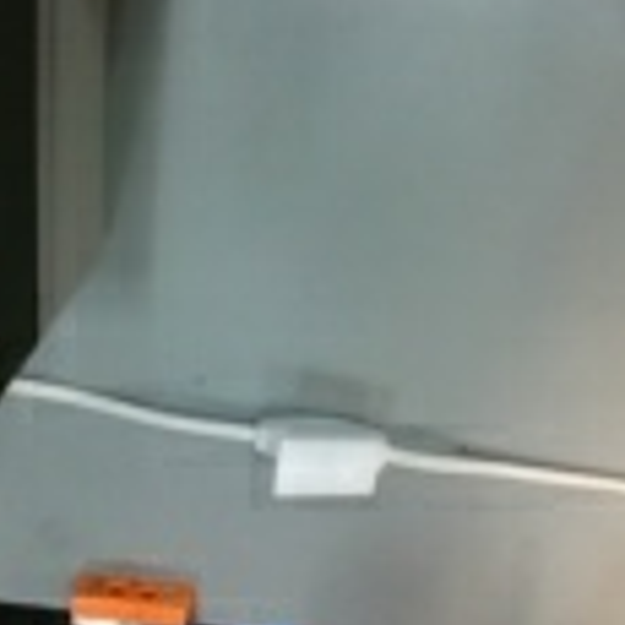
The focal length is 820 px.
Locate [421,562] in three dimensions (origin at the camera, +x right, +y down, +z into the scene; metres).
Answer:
(0.054, 0.124, 0.404)

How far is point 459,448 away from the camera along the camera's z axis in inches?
14.60

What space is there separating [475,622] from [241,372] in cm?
18.5

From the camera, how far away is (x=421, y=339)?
1.155 feet

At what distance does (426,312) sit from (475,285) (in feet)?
0.077

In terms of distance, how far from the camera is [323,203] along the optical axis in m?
0.328

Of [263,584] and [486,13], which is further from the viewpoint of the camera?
[263,584]

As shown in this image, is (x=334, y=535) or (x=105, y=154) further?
(x=334, y=535)

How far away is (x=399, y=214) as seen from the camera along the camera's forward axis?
32.9 centimetres

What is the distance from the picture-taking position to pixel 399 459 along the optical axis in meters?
0.365

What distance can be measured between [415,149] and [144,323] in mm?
136

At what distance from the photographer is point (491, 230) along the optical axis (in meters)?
0.329

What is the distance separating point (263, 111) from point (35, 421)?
7.01 inches

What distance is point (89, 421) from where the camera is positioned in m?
0.379

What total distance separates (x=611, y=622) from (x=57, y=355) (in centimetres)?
30.1

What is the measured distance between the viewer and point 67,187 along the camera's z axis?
0.284 meters

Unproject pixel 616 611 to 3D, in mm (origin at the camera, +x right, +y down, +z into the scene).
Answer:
(154, 151, 410)

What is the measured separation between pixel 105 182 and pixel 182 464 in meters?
0.137

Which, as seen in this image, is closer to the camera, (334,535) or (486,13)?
(486,13)

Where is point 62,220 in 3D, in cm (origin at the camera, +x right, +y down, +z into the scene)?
(-8.3, -3.1, 28.2)

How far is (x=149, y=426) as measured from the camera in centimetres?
37.9
